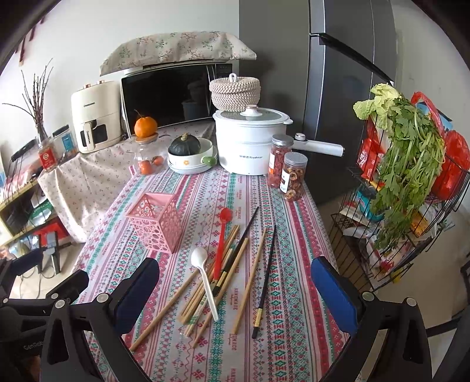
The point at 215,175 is 0.0 cm above the work surface.
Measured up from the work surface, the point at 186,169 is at 3.4 cm.
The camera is 29.3 cm above the work surface.
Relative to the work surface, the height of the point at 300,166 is 10.6 cm.
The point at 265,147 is 10.7 cm above the work surface.
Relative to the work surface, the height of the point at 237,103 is 21.5 cm.
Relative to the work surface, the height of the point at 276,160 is 8.7 cm.
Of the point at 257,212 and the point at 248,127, the point at 257,212 is lower.
